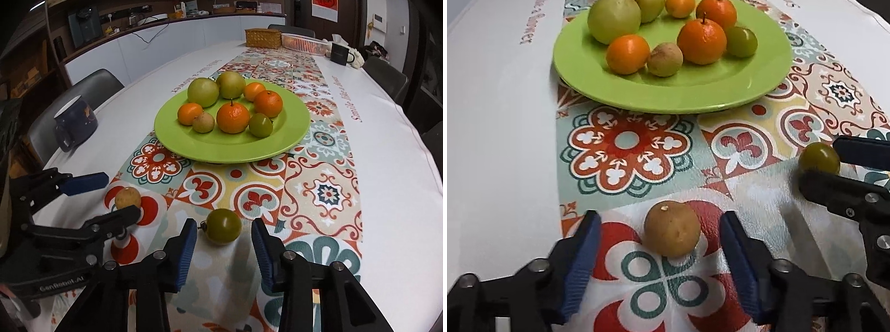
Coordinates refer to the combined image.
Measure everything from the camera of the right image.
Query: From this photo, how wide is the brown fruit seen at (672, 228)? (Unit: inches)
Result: about 1 in
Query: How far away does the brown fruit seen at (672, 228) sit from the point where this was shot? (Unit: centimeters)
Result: about 11 cm
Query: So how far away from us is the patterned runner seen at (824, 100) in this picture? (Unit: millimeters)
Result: about 189 mm
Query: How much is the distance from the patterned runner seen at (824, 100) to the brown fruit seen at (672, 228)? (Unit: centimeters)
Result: about 17 cm
